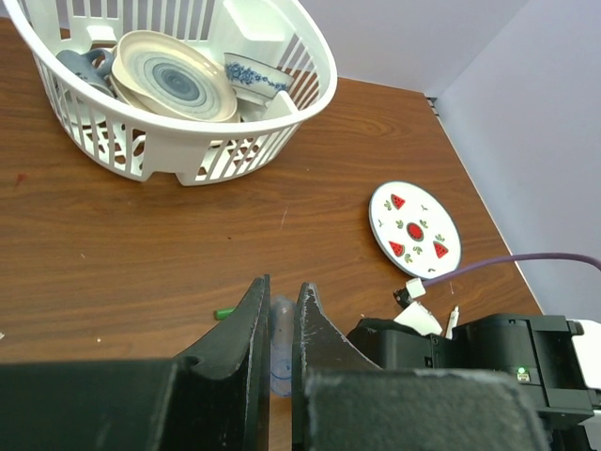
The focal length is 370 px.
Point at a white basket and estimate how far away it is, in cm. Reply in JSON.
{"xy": [105, 135], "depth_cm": 43.6}
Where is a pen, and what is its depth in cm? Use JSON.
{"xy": [454, 318], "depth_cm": 62.7}
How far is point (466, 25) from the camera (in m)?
0.823
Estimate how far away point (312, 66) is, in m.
0.609
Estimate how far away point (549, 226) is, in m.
0.788
